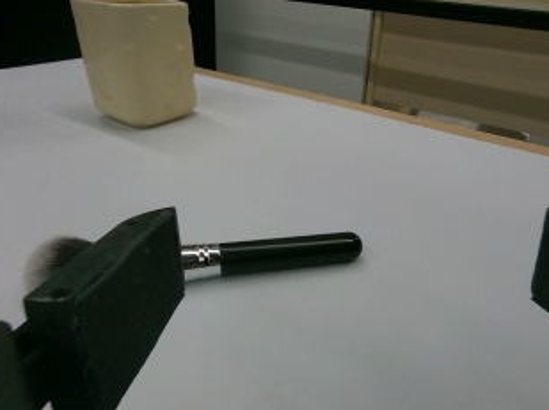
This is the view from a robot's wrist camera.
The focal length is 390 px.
If a depth map placed the cup at the distance where the black round-ended handle really is, would the mapped distance for the cup be too low or too high?
1: too low
2: too high
-> 1: too low
Would cropping away the left half of the photo leave the cup in it?
1: no
2: yes
-> 1: no
If this picture were rotated 90 degrees clockwise, which of the black round-ended handle or the cup would be further left?
1: the black round-ended handle
2: the cup
-> 1: the black round-ended handle
If the camera image were flipped horizontally, on which side of the black round-ended handle would the cup appear, left or right?
1: right
2: left
-> 1: right
